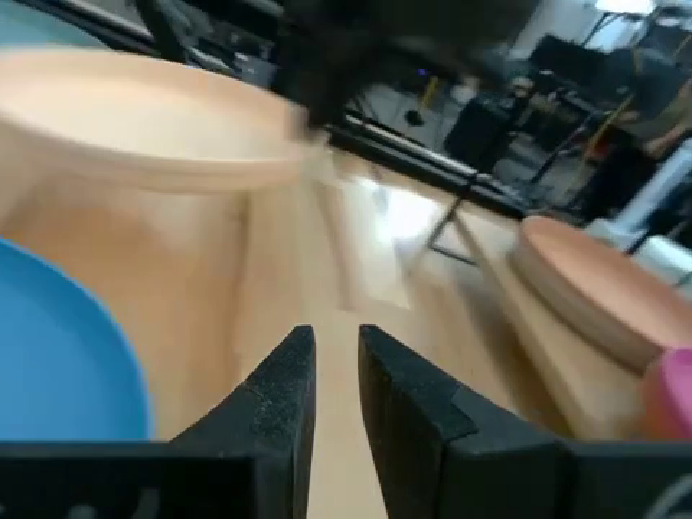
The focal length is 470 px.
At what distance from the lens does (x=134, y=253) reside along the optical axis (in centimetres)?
25.9

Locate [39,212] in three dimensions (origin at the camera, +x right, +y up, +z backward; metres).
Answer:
(-0.173, 0.027, -0.247)

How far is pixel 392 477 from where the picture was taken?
8.1 cm

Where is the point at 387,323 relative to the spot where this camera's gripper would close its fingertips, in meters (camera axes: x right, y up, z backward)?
(0.028, -0.025, -0.215)

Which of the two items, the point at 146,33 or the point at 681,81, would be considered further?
the point at 681,81

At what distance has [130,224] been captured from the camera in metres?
0.278

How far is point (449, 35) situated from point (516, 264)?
204 millimetres

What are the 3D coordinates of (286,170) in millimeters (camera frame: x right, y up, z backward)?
(-35, 52, -271)

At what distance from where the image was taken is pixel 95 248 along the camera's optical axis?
9.74 inches

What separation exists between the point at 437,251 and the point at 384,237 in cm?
6.4

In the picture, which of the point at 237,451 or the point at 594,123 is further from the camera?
the point at 594,123

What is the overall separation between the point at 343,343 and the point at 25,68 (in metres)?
0.255

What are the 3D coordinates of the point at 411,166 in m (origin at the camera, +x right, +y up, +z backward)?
(0.084, 0.121, -0.623)

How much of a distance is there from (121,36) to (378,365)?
21.48 inches

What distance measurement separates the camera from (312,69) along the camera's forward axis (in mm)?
255

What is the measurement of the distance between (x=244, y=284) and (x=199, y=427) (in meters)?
0.229

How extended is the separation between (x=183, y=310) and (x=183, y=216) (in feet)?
0.308

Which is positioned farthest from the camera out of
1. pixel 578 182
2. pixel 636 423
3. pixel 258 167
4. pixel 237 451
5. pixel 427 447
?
pixel 578 182

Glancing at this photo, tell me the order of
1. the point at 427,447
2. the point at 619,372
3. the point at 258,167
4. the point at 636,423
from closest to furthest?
the point at 427,447 → the point at 258,167 → the point at 636,423 → the point at 619,372

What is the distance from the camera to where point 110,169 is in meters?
0.212

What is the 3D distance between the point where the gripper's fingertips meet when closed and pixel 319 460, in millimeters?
124

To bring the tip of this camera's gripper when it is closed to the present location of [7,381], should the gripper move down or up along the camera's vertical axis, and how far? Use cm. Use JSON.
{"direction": "down", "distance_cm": 2.8}

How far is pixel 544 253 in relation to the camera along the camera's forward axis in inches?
13.58

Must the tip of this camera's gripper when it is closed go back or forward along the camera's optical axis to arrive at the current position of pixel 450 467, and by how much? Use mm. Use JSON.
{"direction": "back", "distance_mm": 51}

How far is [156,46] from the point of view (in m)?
0.500

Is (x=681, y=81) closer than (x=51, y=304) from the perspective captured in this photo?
No

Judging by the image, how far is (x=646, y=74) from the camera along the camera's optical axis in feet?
11.965
